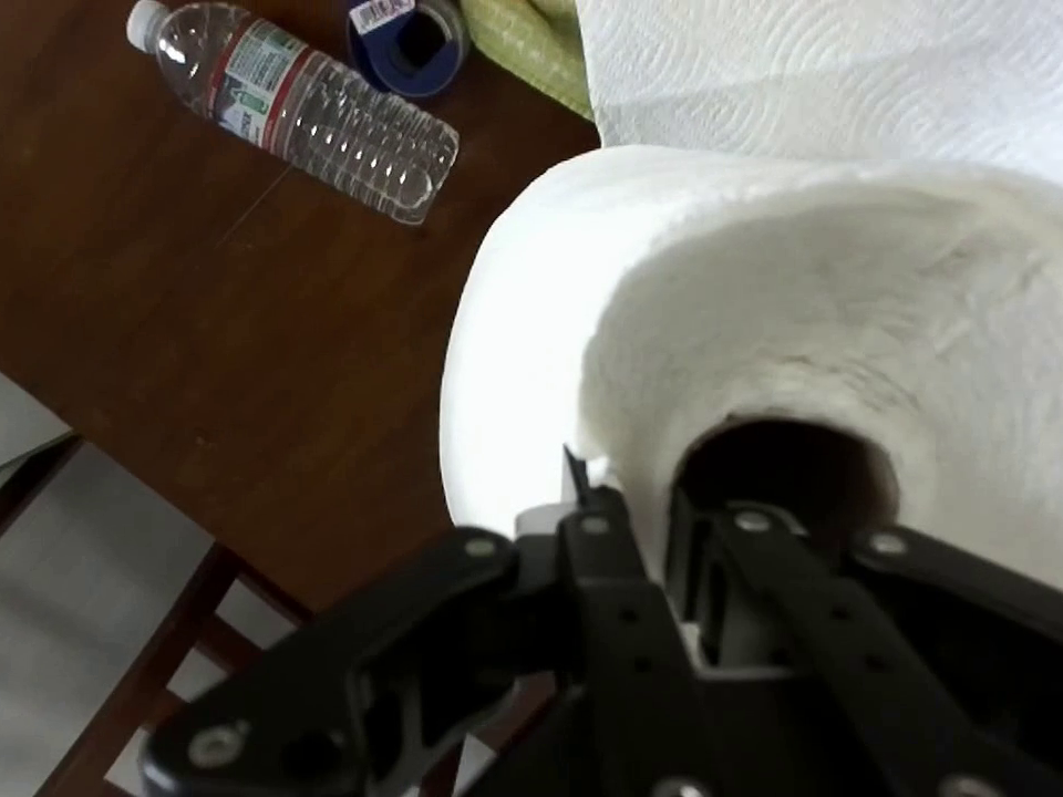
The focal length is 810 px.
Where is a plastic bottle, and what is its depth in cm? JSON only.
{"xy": [320, 111], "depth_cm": 47.7}
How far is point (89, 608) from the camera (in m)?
1.182
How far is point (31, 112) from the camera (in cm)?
54.3
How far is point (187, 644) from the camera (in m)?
0.830
